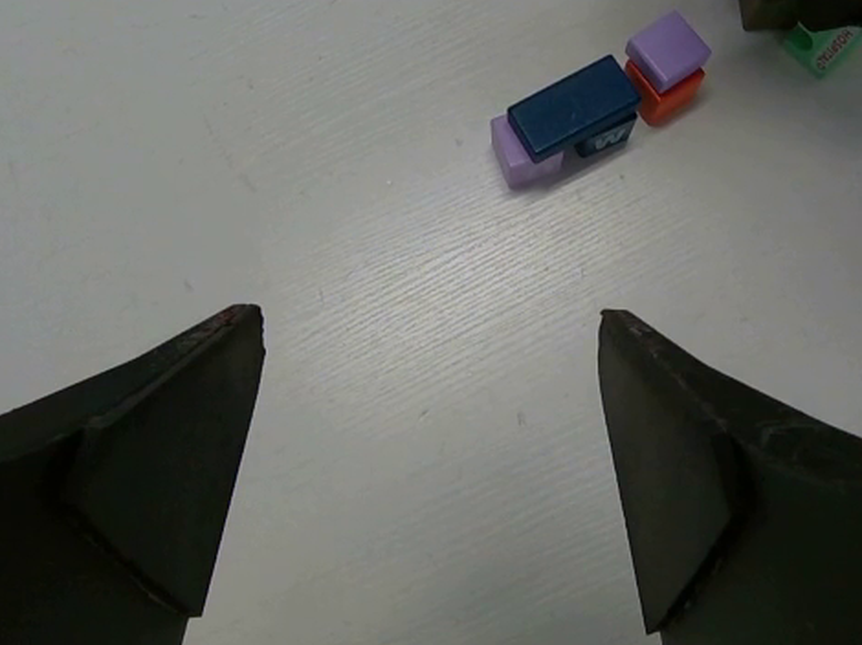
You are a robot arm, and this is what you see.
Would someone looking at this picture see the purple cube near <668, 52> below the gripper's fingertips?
No.

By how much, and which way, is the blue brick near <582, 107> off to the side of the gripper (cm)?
Right: 6.7 cm.

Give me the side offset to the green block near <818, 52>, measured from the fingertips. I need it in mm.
Right: 197 mm.

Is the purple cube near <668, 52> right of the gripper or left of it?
Right.

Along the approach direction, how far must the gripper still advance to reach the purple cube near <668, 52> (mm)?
216 mm.

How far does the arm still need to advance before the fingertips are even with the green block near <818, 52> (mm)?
236 mm.

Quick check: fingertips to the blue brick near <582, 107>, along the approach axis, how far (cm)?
19.2 cm.

